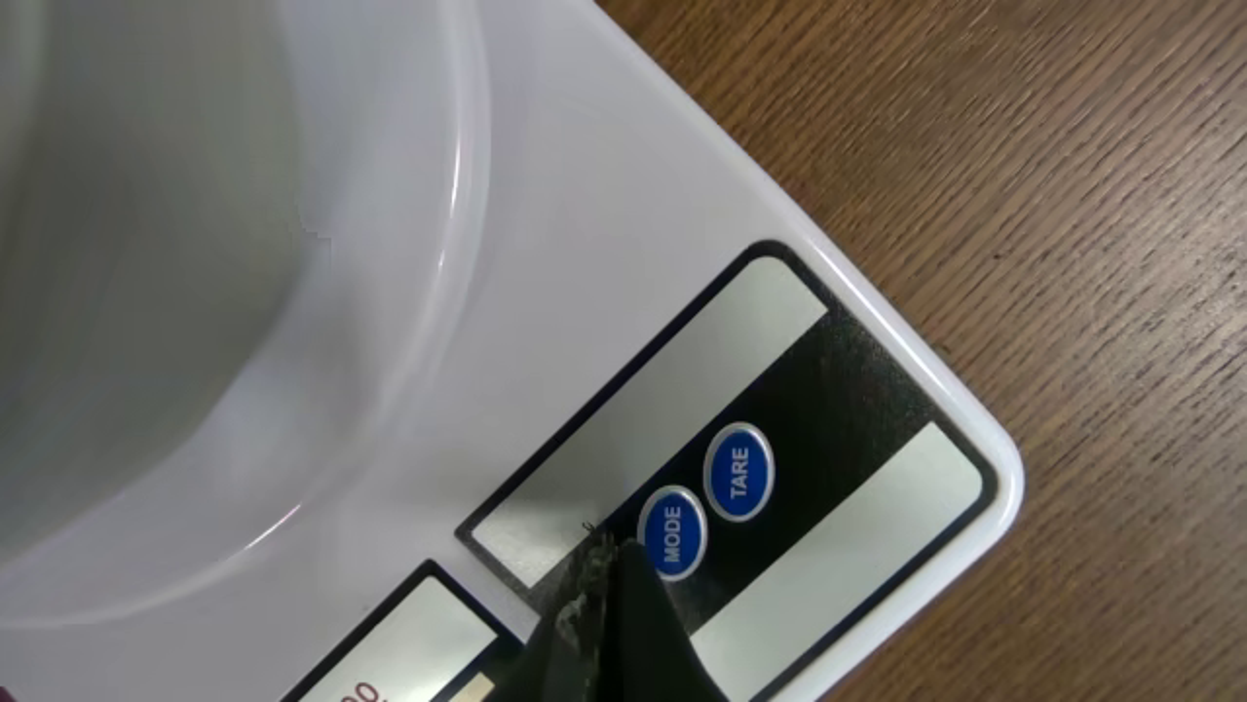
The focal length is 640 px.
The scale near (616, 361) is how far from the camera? The depth is 98 millimetres.
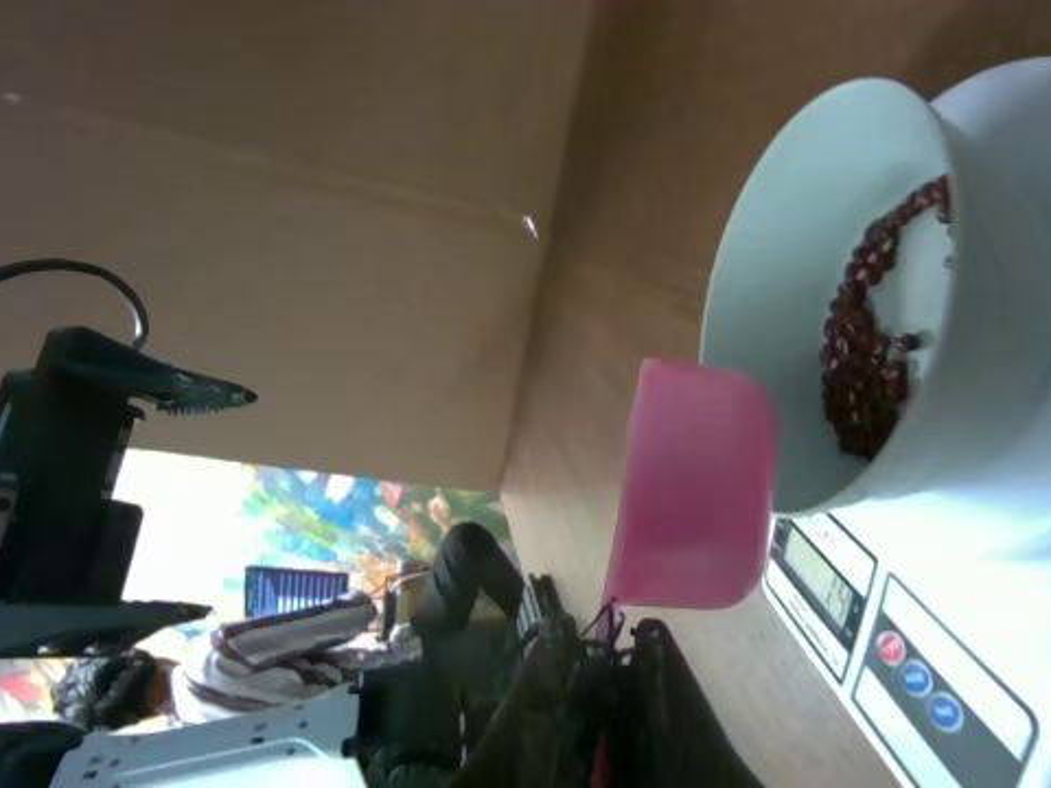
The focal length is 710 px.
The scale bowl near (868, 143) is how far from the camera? The depth is 209 millimetres.
